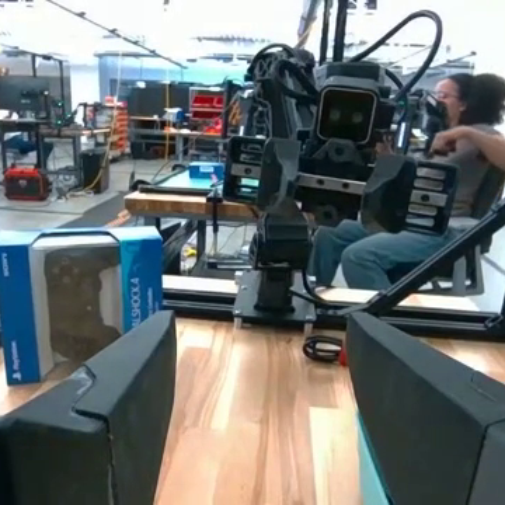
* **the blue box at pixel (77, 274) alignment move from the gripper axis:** Left 0.18 metres / down 0.14 metres
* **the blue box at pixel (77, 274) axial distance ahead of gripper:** 0.38 metres
